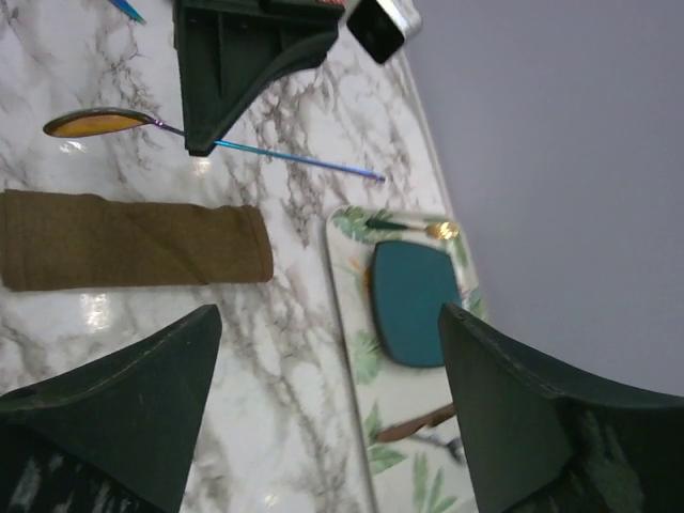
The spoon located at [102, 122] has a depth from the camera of 24.1 centimeters.
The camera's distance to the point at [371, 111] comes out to 71.5 centimeters.
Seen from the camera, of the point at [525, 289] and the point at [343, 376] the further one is the point at [525, 289].
